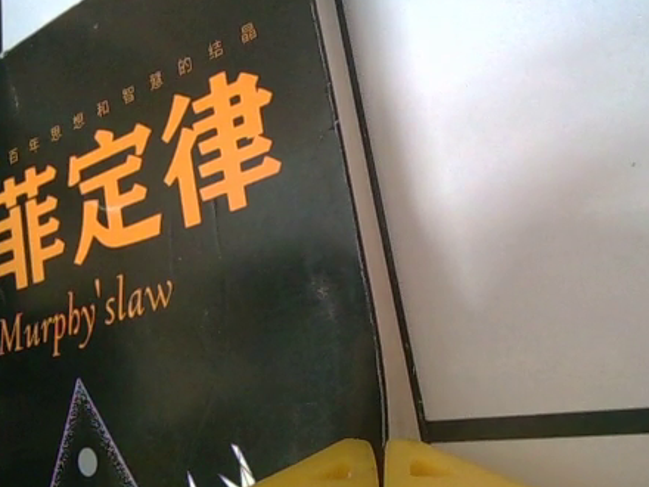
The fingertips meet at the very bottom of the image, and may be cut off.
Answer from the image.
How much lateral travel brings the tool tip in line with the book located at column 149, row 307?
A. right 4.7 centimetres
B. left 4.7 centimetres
B. left 4.7 centimetres
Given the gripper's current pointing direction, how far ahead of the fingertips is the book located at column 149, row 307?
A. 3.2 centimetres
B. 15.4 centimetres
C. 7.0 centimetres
A. 3.2 centimetres
